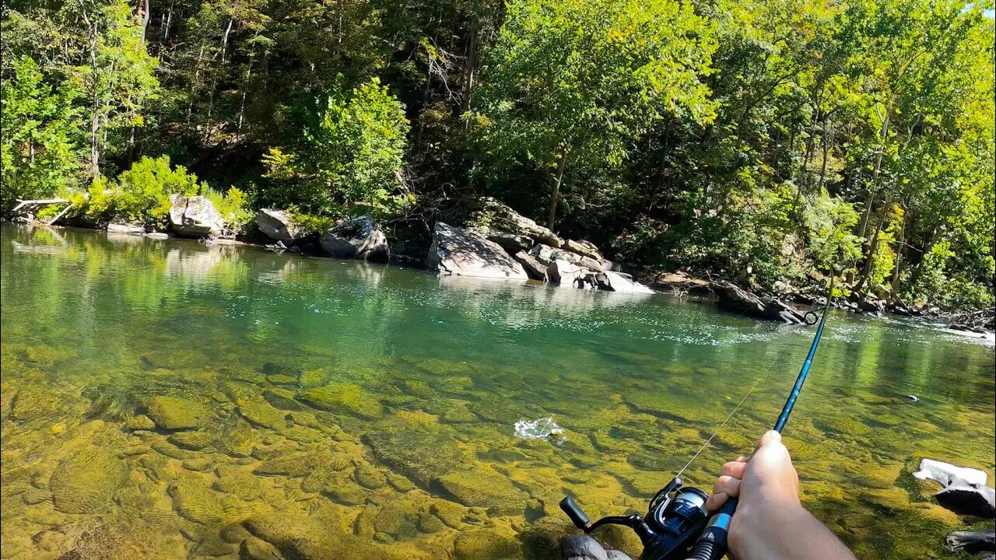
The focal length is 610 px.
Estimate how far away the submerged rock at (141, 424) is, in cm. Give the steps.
Edges: (124, 424), (154, 423)
Actual span ≈ 24.3 cm
Span in pixels = sqrt((154 - 124)^2 + (424 - 423)^2) = 30 px
Distance from the camera = focal length * actual span / span in pixels = 610 * 24.3 / 30 = 494.1 cm
